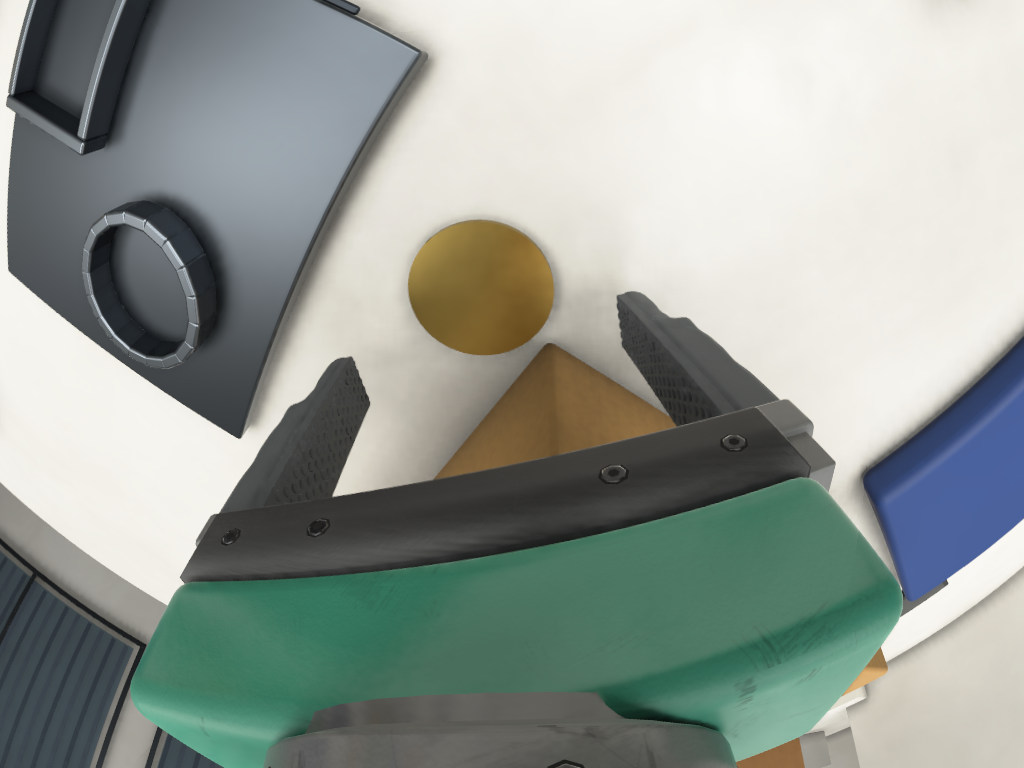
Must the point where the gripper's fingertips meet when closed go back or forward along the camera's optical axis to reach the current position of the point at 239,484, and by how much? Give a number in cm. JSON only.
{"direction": "back", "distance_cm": 7.7}

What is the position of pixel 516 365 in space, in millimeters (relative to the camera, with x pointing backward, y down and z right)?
(-227, -9, 2)

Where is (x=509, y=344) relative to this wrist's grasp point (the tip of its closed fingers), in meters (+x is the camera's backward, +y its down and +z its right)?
(-0.030, -0.005, 0.009)

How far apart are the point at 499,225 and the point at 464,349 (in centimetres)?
6.4

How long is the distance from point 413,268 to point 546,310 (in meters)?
0.063

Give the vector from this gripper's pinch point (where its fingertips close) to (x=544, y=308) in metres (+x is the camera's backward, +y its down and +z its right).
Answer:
(-0.018, -0.020, 0.025)

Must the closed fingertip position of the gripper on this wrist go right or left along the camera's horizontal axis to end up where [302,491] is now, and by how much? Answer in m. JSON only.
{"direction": "left", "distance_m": 0.050}

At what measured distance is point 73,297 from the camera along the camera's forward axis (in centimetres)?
19.0

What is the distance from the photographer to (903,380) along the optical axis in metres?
0.219

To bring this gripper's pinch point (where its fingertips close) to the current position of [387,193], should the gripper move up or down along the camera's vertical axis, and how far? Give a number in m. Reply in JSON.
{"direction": "up", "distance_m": 0.068}

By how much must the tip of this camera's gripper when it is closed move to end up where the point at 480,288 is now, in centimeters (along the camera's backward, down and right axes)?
(-1.4, -2.9, -0.4)

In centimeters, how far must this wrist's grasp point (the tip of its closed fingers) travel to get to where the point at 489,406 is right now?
6.3

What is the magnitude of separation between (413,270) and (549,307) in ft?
0.207

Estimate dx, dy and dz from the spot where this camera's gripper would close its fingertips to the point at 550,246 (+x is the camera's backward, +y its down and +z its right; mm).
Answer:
(-5, -46, 27)

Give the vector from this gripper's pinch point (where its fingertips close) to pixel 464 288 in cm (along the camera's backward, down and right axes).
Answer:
(-1.4, -2.9, -1.1)

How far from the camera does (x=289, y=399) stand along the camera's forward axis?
247 millimetres

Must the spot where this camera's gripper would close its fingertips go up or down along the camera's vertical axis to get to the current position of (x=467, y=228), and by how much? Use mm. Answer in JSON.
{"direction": "up", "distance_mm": 51}

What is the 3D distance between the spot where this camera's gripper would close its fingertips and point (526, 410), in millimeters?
31

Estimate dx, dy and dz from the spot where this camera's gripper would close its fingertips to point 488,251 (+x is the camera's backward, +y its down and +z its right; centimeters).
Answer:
(-0.4, -4.3, 0.0)

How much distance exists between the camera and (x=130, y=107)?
5.16 inches
